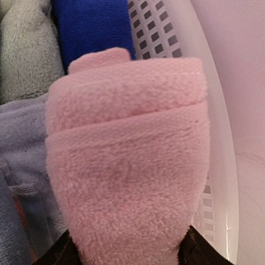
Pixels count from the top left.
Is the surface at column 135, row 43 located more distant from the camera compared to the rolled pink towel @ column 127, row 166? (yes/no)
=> Yes
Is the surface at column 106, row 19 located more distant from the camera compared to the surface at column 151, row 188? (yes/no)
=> Yes
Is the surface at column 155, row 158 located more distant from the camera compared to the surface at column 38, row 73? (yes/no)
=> No
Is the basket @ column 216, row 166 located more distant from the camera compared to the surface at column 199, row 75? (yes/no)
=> Yes
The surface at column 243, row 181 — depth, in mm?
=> 127
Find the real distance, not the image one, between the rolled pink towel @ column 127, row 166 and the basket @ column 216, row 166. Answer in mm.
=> 75
